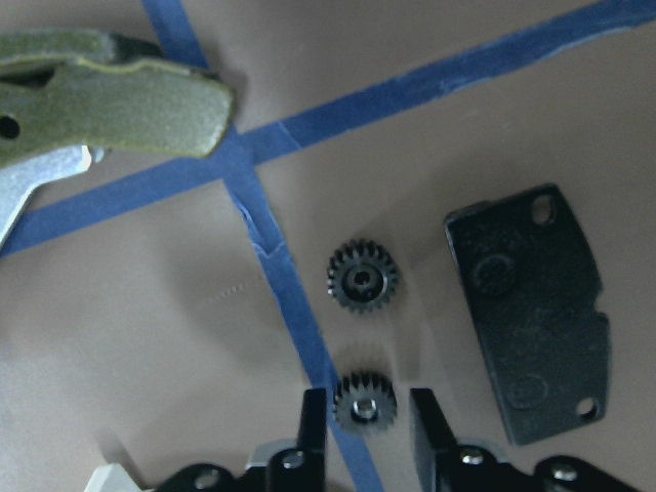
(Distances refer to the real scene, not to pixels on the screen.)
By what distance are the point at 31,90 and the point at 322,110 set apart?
0.244ft

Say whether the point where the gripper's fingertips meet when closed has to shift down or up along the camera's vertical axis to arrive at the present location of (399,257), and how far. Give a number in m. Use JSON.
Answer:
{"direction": "up", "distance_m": 0.054}

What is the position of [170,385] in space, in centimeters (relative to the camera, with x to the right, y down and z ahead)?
(-5.6, 4.8, 16.6)

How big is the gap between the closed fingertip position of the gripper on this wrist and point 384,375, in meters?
0.016

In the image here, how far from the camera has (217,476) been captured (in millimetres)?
105

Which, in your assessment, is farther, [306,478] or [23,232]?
[23,232]

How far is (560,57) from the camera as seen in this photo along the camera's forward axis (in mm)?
136

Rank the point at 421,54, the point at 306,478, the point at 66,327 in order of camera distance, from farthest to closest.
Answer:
the point at 66,327, the point at 421,54, the point at 306,478

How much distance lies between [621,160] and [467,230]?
5.4 centimetres

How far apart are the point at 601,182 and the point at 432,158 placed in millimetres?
54

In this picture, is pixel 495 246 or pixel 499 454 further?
pixel 499 454

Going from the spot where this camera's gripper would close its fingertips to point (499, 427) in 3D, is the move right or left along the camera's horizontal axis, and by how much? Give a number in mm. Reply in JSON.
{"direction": "right", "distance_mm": 51}

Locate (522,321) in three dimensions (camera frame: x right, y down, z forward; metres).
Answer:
(0.061, 0.023, 0.151)

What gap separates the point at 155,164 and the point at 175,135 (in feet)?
0.085

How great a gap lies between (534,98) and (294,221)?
0.263 feet

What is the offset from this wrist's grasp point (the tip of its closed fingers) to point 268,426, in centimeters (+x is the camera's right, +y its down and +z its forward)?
(-3.5, 0.8, 1.3)

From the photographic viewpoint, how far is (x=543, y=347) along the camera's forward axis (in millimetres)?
155

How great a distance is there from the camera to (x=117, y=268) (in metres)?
0.152

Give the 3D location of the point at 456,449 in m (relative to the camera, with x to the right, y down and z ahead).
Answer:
(0.031, 0.049, 0.117)

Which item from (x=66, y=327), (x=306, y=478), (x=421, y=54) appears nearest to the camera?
(x=306, y=478)

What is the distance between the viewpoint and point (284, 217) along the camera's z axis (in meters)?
0.149

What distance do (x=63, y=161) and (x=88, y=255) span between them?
36 millimetres

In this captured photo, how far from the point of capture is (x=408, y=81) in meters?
0.137

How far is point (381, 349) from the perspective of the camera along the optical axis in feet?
0.541

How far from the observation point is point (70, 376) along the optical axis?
164 millimetres

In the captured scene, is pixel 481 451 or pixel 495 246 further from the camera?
pixel 495 246

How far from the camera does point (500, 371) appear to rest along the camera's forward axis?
15.7 centimetres
